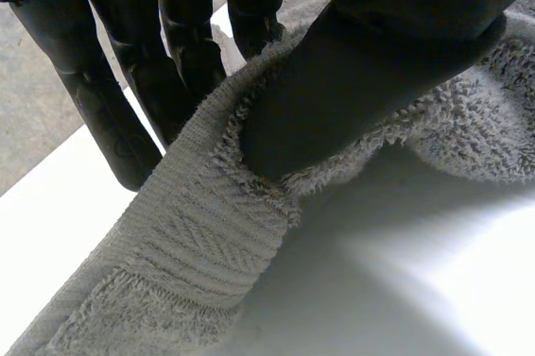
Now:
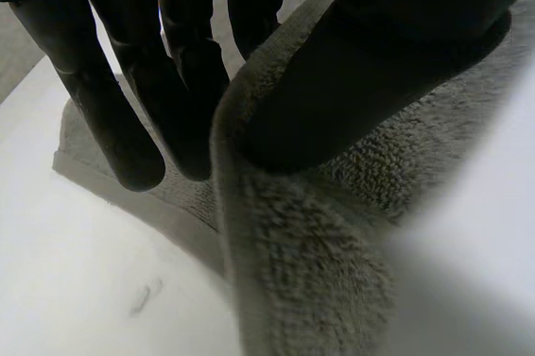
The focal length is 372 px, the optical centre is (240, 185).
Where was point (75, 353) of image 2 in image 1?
out of view
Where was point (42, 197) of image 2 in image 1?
[85, 246]
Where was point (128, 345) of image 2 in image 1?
out of view
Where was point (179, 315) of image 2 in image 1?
out of view
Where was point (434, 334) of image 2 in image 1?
out of view
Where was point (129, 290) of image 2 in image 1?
out of view
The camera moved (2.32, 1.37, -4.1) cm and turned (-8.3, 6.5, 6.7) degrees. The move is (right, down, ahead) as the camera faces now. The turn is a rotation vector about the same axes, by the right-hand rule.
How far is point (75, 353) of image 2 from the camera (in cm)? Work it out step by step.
Same point in image 1: out of view, so can't triangulate
Depth by eye ≈ 22.0 cm
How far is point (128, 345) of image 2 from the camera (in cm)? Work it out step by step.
Same point in image 1: out of view, so can't triangulate
Depth by eye ≈ 20.2 cm
